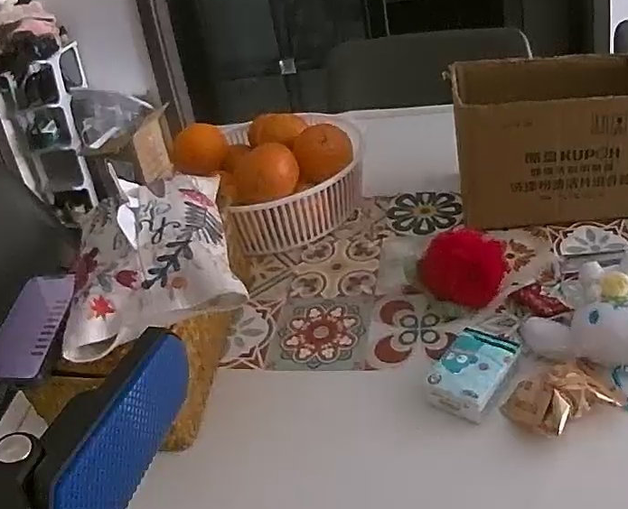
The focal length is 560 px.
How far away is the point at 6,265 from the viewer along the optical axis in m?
0.809

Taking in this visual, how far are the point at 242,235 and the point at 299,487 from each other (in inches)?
12.21

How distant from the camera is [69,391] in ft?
1.348

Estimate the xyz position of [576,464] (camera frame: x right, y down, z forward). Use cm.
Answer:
(18.0, 15.8, 34.8)

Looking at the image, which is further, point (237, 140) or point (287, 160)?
point (237, 140)

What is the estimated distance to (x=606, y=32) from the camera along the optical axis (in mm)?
1470

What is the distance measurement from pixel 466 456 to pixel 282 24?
1.710 metres

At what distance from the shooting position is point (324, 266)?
611mm

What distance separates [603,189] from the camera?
53.4 centimetres

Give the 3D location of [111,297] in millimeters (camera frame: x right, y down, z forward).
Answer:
(-153, 35, 399)

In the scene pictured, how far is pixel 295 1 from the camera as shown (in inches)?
68.52

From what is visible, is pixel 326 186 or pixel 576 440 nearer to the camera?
pixel 576 440

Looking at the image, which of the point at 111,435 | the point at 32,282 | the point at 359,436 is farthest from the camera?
the point at 32,282

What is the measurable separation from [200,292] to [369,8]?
1.570 m

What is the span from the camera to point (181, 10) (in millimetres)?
1830

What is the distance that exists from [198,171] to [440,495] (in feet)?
1.618

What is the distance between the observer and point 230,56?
1.905 metres

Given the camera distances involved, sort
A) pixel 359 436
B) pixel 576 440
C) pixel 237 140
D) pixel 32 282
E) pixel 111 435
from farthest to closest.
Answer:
pixel 237 140 → pixel 32 282 → pixel 359 436 → pixel 576 440 → pixel 111 435

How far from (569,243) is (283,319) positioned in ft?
1.014

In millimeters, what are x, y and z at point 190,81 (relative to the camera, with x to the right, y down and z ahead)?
(-483, -632, 1993)

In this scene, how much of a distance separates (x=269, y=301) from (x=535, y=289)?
267 mm

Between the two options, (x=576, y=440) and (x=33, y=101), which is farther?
(x=33, y=101)

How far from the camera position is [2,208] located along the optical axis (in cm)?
85.1
